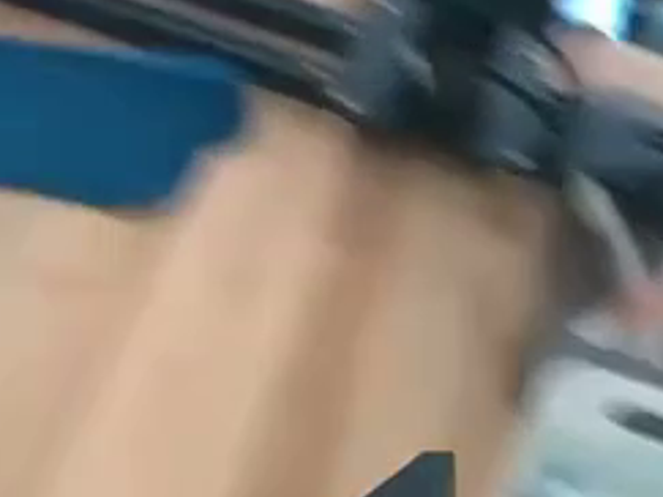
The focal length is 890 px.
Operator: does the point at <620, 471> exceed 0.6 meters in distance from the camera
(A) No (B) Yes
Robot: (A)
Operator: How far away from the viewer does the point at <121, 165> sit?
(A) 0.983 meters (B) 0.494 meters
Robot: (B)
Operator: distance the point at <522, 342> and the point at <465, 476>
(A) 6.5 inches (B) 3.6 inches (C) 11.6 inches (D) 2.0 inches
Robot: (B)
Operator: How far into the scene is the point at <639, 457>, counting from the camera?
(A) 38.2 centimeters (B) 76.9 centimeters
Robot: (A)
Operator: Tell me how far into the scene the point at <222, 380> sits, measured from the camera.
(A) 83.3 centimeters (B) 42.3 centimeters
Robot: (B)
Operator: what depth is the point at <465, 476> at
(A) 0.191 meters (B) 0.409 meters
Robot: (B)
